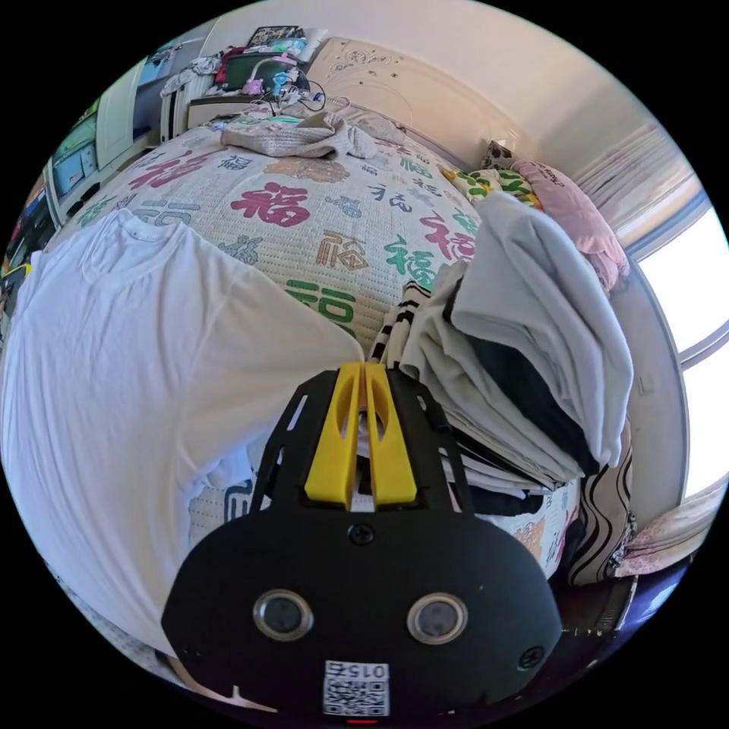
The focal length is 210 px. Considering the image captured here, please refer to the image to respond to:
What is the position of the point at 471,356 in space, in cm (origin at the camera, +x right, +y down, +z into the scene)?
(7.1, -0.9, 13.1)

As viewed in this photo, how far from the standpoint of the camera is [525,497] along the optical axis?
209mm

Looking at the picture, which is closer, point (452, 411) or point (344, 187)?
point (452, 411)

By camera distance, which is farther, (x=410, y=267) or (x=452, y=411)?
(x=410, y=267)

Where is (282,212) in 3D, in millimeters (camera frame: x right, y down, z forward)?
(-123, -234, 253)

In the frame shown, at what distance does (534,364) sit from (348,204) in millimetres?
377

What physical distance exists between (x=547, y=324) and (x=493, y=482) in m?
0.166

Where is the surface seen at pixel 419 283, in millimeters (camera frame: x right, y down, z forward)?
(82, -129, 300)

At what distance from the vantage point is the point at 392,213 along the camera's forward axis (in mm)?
350

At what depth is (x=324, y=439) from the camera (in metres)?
0.075

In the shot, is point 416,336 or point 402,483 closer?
point 402,483

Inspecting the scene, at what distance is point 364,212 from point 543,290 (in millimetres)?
354

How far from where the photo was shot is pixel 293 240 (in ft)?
0.792

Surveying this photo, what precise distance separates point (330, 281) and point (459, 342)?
17.4 cm

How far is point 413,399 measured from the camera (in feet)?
0.303

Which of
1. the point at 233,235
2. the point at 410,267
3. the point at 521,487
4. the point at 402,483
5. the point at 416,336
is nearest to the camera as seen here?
the point at 402,483

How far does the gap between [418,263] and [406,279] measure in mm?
61

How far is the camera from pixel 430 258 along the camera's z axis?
0.339 metres

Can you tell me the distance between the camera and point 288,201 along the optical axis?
26.4cm

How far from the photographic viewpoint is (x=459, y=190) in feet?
2.283

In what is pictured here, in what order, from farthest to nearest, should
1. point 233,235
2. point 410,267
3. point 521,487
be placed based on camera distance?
point 410,267 > point 233,235 > point 521,487

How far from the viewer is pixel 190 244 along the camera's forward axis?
17.7 centimetres

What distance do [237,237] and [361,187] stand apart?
0.300m
